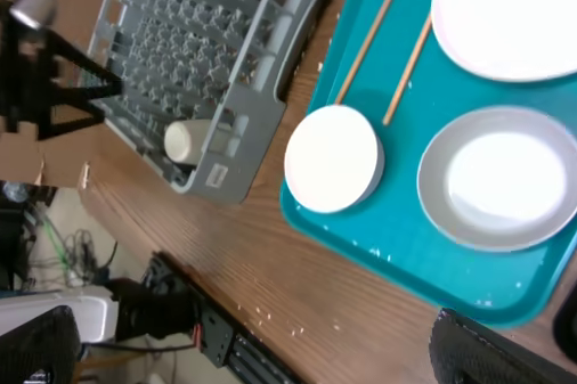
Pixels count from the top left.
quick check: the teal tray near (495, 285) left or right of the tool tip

Right.

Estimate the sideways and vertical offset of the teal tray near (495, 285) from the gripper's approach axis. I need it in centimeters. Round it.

Right 22 centimetres, then down 15 centimetres.

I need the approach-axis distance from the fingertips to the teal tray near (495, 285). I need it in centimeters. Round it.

20 centimetres.

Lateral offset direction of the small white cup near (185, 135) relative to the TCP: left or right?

Left.

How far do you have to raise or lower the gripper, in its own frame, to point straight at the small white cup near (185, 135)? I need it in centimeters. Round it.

Down 7 centimetres.

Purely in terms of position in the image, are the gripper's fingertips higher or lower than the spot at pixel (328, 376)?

Higher.

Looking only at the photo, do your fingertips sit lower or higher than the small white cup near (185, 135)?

Lower.

